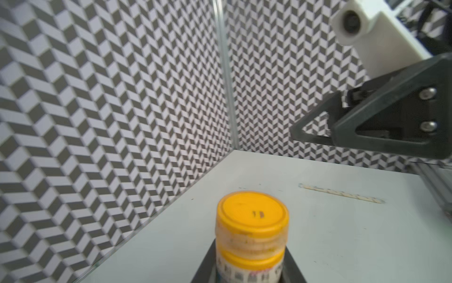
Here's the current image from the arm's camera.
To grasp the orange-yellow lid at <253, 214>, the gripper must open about 32 mm.
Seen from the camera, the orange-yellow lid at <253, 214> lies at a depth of 70 mm.
